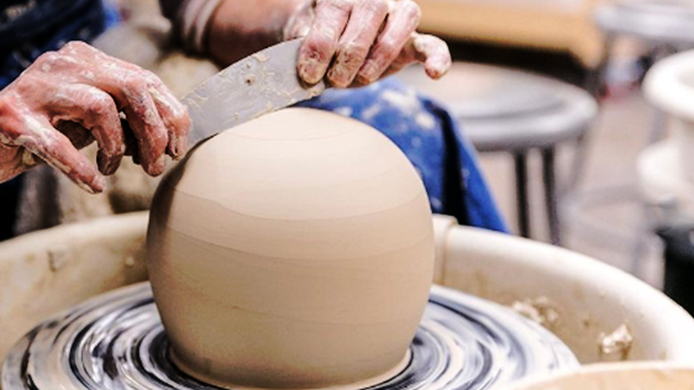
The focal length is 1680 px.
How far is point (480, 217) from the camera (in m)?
1.234
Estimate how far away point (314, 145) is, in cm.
97.5
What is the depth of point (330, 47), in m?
1.018
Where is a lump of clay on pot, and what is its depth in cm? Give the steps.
Pixel: (292, 254)
Endpoints: (171, 341), (413, 168)
Span in the image = sqrt((413 - 171)^2 + (341 - 168)^2) = 297 px
Real span: about 17.1 cm
Distance from the camera = focal length * real span / span in the image = 1680 * 17.1 / 297 = 96.7 cm
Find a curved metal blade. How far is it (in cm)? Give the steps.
Pixel: (247, 91)
Endpoints: (190, 119), (295, 67)
Span in the image = sqrt((295 - 190)^2 + (119 - 67)^2) = 117 px
Real span: about 7.0 cm
Distance from the camera = focal length * real span / span in the image = 1680 * 7.0 / 117 = 100.5 cm
